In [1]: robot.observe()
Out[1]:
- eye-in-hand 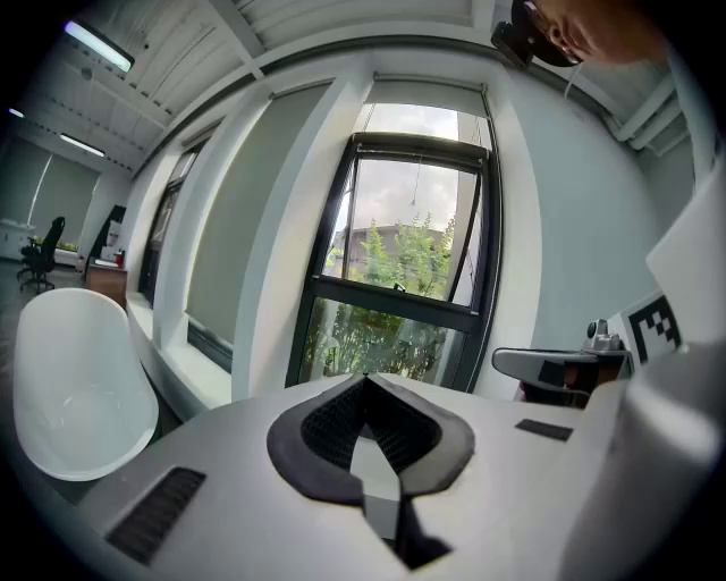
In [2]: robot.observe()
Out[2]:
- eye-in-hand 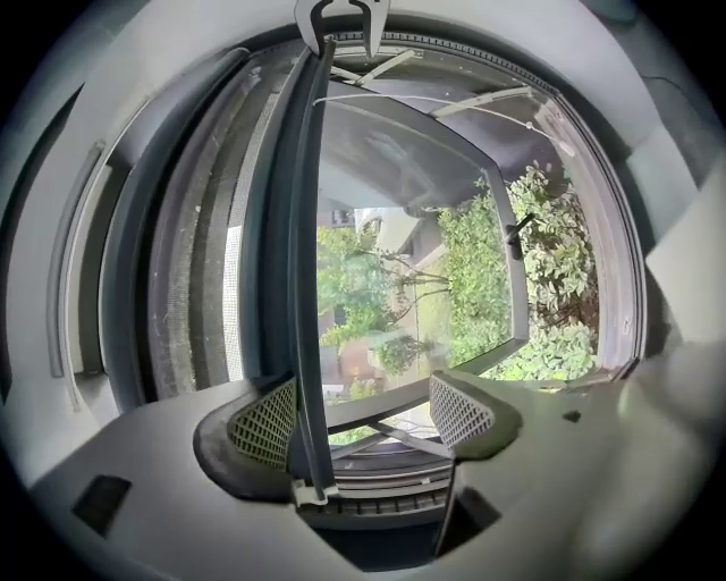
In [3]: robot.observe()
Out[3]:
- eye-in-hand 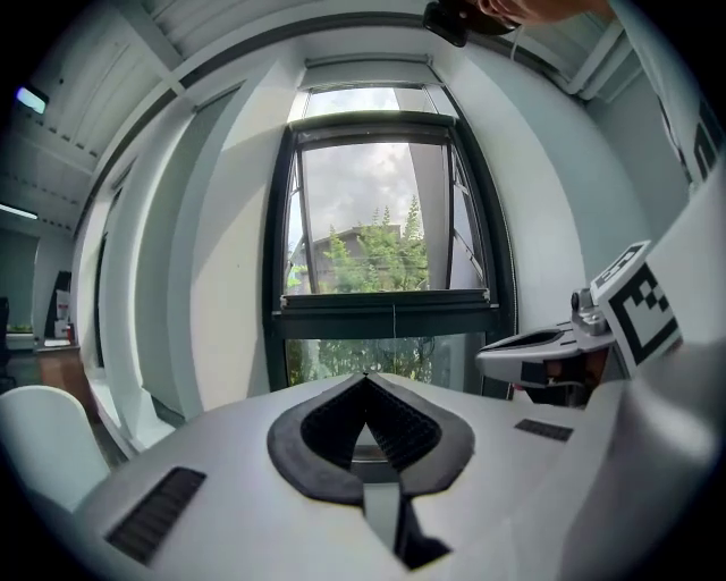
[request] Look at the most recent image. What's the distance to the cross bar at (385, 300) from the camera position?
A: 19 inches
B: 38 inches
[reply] A
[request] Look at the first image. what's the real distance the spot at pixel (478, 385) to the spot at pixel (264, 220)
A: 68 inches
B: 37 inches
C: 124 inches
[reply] B
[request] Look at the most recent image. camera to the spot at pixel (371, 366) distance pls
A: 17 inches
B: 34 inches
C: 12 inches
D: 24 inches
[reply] D
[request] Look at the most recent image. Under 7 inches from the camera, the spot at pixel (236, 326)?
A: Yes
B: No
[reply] B
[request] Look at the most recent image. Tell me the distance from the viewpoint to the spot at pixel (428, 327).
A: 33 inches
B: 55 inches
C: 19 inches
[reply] C
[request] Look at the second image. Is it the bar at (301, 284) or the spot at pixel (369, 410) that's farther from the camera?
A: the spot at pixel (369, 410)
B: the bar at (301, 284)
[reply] A
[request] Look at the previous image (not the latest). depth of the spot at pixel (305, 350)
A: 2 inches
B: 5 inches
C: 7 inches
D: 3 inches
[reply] D
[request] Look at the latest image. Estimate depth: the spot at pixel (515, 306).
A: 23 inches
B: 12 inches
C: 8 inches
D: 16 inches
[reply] D
